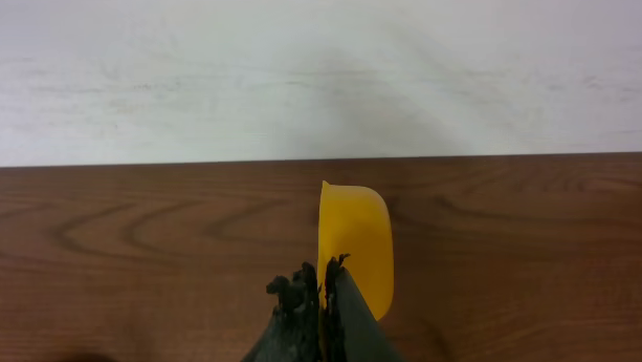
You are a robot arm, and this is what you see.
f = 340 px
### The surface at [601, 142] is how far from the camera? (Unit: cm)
approximately 49.1cm

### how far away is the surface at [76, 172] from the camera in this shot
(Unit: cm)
approximately 47.3cm

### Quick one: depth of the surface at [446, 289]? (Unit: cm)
approximately 40.1cm

